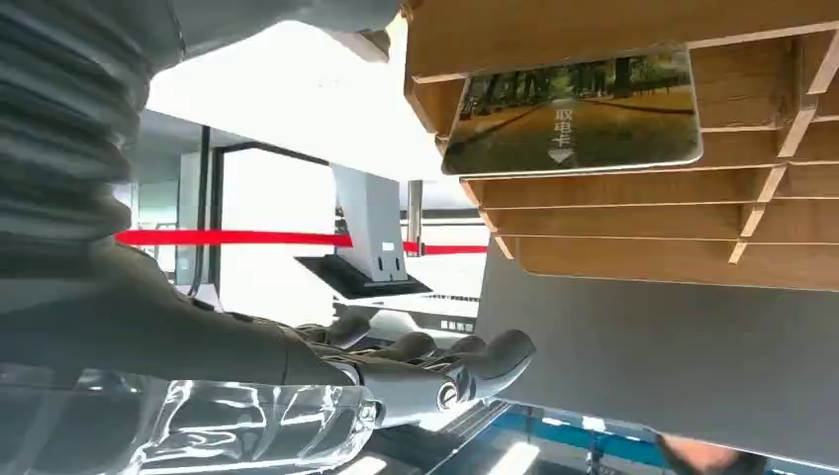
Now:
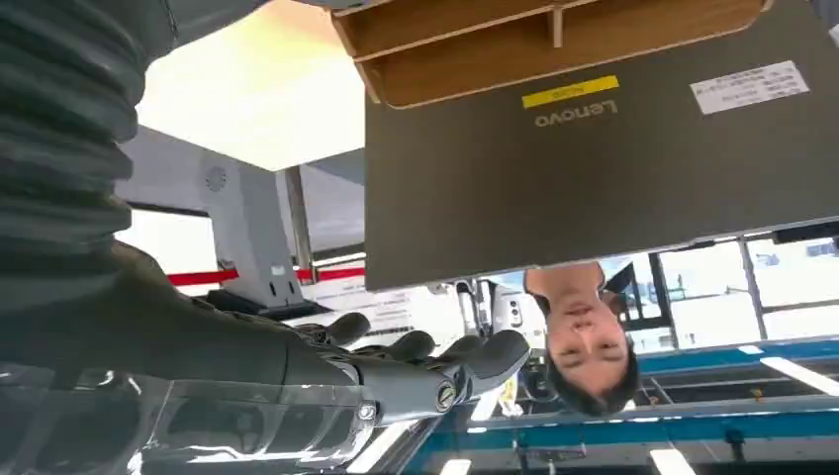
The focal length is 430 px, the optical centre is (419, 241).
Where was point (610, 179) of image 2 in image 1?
[765, 354]
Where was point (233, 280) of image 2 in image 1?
[347, 249]
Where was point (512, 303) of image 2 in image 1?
hidden
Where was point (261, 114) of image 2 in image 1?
[395, 149]
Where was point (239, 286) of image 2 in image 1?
[352, 256]
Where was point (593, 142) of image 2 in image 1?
[753, 299]
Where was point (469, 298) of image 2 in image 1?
hidden
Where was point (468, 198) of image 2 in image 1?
[589, 323]
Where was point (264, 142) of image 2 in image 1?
[394, 164]
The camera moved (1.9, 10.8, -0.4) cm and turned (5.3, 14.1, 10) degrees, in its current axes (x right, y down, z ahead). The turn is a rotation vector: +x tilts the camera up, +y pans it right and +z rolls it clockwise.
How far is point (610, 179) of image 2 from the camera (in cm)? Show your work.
In image 1: (765, 354)
Lens distortion: small
Without the rotation = (765, 354) rotated by (-5.3, -14.1, -10) degrees = (637, 331)
Disparity in y = 331 − 179 = 152 px
Pixels from centre = 331 − 241 = 90 px
Depth = (focal length × move down − pixels from centre × move ahead) ÷ disparity = (430 × 10.8 − 90 × (-0.4)) ÷ 152 = (4644 − (-36)) ÷ 152 = 4680 ÷ 152 = 30.8 cm
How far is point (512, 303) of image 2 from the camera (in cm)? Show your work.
In image 1: hidden, so can't triangulate
Estimated depth ≈ 214.0 cm
